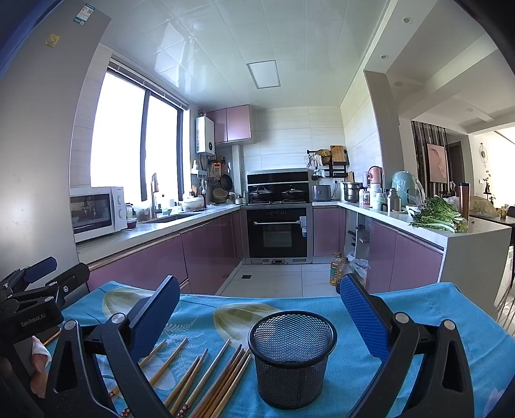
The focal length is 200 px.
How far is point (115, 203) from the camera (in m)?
0.833
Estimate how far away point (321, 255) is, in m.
2.478
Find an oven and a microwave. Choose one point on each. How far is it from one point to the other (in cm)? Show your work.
Oven: at (277, 231), depth ~ 252.3 cm
Microwave: at (99, 212), depth ~ 74.4 cm
Difference across the image ~ 105.0 cm
Depth difference = 252.3 - 74.4 = 177.9 cm
Distance = sqrt(difference across the image**2 + depth difference**2) = sqrt(105.0**2 + 177.9**2) = 206.6 cm
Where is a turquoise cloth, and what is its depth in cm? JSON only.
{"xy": [208, 320], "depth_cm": 33.6}
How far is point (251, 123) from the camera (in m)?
2.684
